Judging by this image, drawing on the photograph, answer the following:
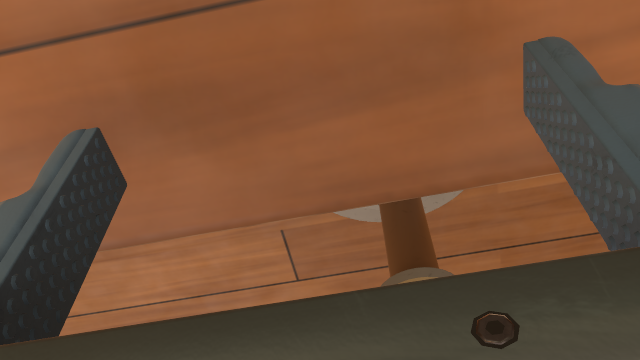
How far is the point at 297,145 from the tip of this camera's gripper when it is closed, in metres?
0.046

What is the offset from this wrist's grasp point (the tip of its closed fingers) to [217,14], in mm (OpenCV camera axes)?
(-28, -33, 19)

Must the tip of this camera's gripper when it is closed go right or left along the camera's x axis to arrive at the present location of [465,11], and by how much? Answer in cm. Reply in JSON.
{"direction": "right", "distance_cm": 4.6}

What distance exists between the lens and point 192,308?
1319 mm

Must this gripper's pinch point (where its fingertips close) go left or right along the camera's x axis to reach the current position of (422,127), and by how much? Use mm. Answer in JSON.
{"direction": "right", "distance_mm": 37}

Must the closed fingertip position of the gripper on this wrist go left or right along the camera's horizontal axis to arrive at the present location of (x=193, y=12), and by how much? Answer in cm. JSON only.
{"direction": "left", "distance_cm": 3.5}

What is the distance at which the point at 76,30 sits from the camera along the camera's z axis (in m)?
0.173

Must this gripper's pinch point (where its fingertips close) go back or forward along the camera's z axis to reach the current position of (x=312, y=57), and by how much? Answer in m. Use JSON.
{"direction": "forward", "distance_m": 0.027}

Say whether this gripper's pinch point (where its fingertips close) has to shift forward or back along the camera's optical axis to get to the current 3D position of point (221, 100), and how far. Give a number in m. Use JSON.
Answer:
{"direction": "forward", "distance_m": 0.035}

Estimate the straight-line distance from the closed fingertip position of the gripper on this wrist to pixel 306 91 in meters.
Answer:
0.036

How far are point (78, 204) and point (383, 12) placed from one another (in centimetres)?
10.1

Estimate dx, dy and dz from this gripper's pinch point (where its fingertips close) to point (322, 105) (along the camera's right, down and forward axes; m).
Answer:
(0.003, -0.008, 0.037)

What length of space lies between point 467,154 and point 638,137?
0.101 metres

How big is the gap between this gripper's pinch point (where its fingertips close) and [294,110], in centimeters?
3.9

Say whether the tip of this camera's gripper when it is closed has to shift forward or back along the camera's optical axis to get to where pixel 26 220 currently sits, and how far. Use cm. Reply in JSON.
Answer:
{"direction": "back", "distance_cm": 3.1}

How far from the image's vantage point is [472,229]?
3.903 feet

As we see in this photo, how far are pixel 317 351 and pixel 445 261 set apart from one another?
4.009 feet

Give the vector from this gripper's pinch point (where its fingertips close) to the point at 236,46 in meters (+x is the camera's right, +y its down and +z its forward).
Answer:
(-0.023, -0.025, 0.024)

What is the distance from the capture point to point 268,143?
197 millimetres

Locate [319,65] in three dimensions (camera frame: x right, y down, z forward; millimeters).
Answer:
(0, -36, 180)
